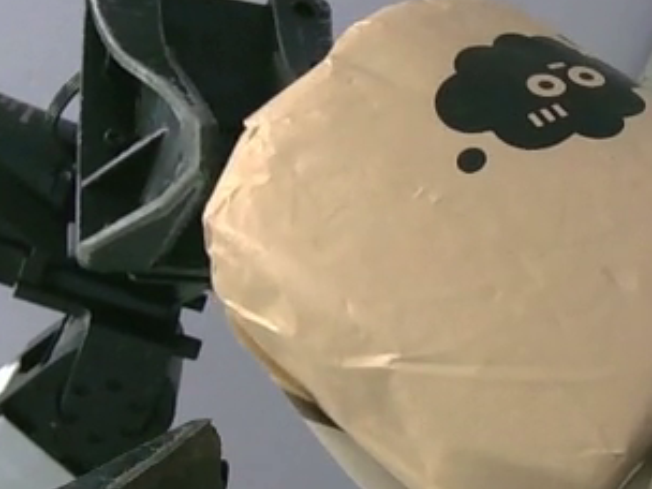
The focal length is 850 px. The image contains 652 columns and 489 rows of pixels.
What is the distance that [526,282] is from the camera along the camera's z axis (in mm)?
145

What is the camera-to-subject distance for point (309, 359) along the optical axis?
6.05 inches

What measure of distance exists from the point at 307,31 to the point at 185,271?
0.092 metres

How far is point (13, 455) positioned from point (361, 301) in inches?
11.12

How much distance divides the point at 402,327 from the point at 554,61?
0.070 metres

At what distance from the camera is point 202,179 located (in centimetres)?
21.3

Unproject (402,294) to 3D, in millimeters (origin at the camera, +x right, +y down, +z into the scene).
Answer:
(14, 9, 150)

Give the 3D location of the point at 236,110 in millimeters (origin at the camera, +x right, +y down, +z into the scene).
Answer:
(-29, -44, 300)

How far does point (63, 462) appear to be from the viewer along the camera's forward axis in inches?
15.18

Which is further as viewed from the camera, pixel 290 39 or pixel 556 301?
pixel 290 39

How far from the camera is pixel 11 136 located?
1.151 feet

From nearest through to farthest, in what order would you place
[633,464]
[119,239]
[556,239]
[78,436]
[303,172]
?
1. [633,464]
2. [556,239]
3. [303,172]
4. [119,239]
5. [78,436]

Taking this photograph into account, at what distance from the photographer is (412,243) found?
0.155 m

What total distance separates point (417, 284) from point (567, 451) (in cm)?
4.1

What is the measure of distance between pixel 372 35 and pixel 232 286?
64 mm

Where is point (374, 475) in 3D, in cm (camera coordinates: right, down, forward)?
(0.9, 4.2, 15.1)

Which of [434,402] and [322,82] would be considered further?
[322,82]

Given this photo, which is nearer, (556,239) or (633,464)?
(633,464)

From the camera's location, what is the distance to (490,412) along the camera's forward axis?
13.5 cm

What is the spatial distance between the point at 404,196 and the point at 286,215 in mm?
23

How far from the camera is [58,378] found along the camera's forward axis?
37.2 cm

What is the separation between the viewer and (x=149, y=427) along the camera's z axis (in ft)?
1.250

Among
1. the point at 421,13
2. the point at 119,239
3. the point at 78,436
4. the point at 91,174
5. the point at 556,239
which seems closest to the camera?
the point at 556,239
